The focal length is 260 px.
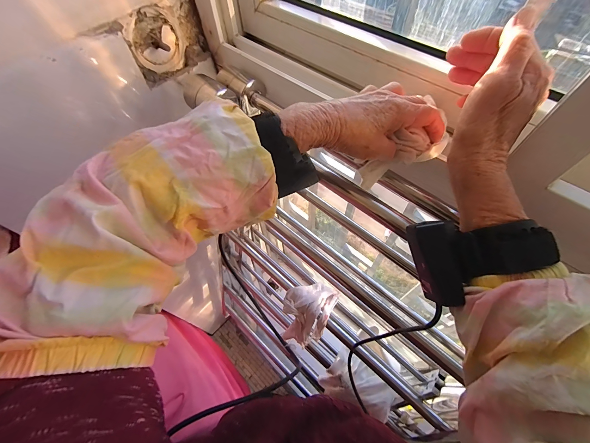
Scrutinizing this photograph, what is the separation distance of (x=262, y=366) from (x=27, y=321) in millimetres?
1197

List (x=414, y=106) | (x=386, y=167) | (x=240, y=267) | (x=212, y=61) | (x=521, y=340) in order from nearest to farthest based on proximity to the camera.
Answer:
(x=521, y=340)
(x=414, y=106)
(x=386, y=167)
(x=212, y=61)
(x=240, y=267)

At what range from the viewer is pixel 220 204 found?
0.187 m

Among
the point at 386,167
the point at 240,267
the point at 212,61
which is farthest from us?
the point at 240,267

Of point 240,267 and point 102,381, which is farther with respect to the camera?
point 240,267

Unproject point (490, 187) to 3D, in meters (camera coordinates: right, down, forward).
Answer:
(0.148, -0.026, 0.200)

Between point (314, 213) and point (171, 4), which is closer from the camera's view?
point (171, 4)

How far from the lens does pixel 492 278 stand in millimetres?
200

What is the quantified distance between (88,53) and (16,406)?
39.4cm

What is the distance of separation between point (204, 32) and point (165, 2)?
0.065 meters

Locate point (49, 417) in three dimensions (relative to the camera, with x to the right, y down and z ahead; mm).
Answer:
(-112, 89, 120)

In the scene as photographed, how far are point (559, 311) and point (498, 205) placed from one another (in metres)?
0.077

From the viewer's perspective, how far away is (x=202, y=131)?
0.581 ft

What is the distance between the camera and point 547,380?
0.159m

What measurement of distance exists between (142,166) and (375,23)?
331 millimetres

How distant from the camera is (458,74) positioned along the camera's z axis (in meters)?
0.260

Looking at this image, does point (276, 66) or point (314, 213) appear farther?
point (314, 213)

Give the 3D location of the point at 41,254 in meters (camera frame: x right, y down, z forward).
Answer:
(-0.136, 0.018, 0.142)

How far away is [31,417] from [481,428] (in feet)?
0.870

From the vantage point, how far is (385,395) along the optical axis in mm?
506

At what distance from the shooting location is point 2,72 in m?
0.298

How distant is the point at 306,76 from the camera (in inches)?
19.11

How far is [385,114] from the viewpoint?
233 millimetres
